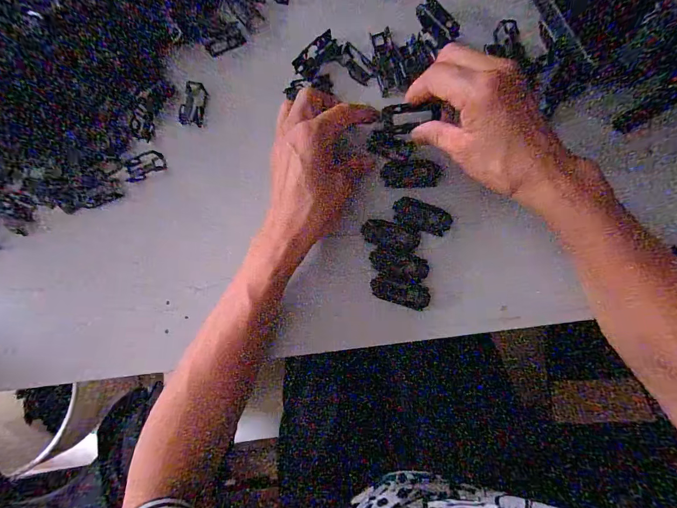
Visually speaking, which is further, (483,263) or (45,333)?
(45,333)

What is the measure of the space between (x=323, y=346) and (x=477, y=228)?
0.570 feet

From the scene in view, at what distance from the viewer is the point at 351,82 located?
1.066ft

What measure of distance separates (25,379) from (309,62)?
0.48 m

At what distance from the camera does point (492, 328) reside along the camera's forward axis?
1.012 ft

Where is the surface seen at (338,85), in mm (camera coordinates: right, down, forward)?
(0, -158, 326)

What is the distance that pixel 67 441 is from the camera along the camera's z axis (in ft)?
1.82

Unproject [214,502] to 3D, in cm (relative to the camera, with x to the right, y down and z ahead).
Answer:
(-8.4, 16.8, 23.4)

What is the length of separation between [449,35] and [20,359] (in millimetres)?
569

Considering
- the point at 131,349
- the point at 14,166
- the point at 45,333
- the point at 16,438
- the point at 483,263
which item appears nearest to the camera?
the point at 483,263

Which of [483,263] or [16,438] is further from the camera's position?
[16,438]

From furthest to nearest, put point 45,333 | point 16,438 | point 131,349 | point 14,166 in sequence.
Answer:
point 16,438 → point 131,349 → point 45,333 → point 14,166

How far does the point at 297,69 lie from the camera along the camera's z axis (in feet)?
1.07

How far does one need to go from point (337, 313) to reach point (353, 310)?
16mm

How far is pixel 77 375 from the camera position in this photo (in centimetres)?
45.0

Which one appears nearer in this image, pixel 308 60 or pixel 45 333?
pixel 308 60

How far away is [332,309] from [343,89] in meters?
0.20

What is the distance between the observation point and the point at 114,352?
0.47 meters

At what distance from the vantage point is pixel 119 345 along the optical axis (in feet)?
1.56

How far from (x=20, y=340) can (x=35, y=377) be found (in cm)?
5.2

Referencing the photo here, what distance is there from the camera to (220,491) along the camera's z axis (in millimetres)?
239

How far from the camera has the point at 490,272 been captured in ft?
1.00

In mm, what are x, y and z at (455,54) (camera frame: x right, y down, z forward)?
(84, -144, 250)
